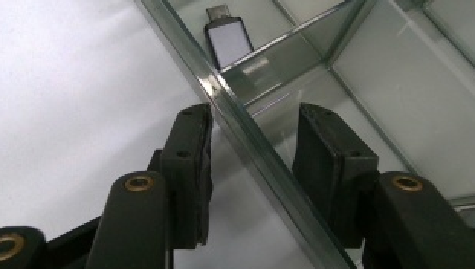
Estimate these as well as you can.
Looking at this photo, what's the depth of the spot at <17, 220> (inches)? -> 4.0 in
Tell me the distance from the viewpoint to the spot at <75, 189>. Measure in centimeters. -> 10.6 cm
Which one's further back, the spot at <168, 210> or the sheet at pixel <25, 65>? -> The sheet at pixel <25, 65>
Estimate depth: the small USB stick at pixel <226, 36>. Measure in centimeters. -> 11.5 cm
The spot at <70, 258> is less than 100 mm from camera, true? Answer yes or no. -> Yes
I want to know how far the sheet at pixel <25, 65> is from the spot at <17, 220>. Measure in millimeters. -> 55 mm
